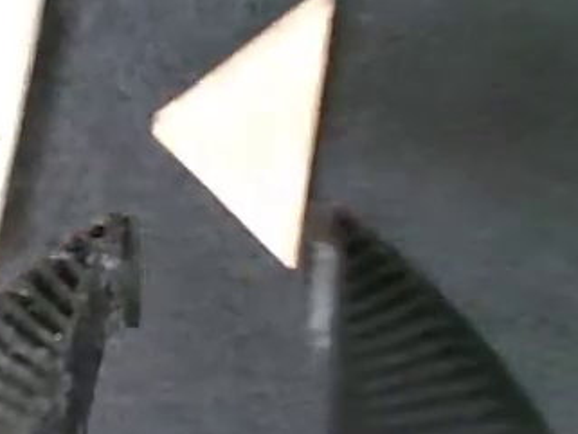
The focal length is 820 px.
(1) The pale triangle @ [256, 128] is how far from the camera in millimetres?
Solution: The pale triangle @ [256, 128] sits about 140 millimeters away.
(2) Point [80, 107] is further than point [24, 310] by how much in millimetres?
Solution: 31 millimeters behind.
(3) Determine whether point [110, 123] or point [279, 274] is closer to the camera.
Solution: Going with point [110, 123].
